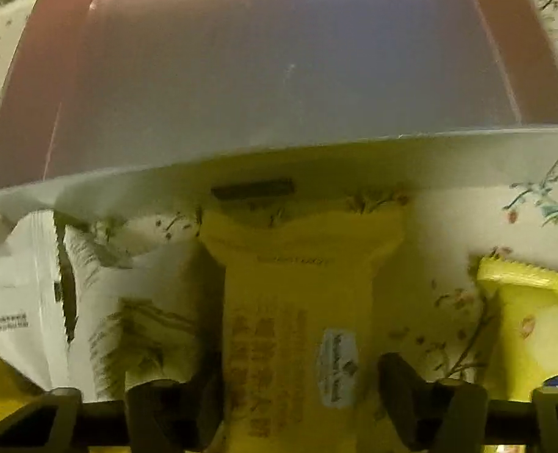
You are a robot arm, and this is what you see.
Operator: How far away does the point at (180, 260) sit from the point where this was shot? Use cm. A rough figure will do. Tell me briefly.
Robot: Somewhere near 15 cm.
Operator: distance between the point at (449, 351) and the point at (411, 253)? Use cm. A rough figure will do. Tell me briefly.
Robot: Best guess: 4 cm.
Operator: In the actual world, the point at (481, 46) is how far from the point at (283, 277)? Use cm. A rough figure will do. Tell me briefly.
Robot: Roughly 17 cm.
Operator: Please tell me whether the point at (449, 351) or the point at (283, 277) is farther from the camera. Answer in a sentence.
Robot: I think the point at (449, 351).
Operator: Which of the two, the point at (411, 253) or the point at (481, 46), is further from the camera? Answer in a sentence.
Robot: I'd go with the point at (481, 46).
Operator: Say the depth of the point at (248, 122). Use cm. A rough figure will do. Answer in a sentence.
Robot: It's roughly 21 cm from the lens.
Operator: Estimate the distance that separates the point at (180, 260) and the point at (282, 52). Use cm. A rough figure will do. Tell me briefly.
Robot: Estimated: 13 cm.
